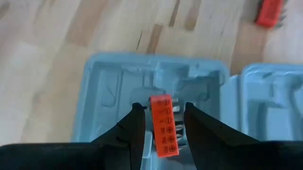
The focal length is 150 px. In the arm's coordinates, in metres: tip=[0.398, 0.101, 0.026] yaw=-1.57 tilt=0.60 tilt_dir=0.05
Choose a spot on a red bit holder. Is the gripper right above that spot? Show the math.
Red bit holder: pixel (163, 125)
Spot straight below the gripper: (165, 112)
Gap right in the image: about -0.002 m
Gap up in the image: about -0.010 m
Image right, in the arm's axes = (cos(yaw), sin(yaw)) = (cos(-1.57), sin(-1.57)) = (0.001, -1.000)
Image up, in the arm's axes = (-sin(yaw), cos(yaw)) = (1.000, 0.001)
Move = gap right * image right + gap up * image up = -0.002 * (0.001, -1.000) + (-0.010) * (1.000, 0.001) = (-0.010, 0.002) m
Goal = tip + move = (0.398, 0.101) + (-0.010, 0.002) = (0.388, 0.103) m
Distance to move = sqrt((-0.010)^2 + 0.002^2) = 0.010 m
Lined up (within 0.02 m)? 0.010 < 0.02, so yes
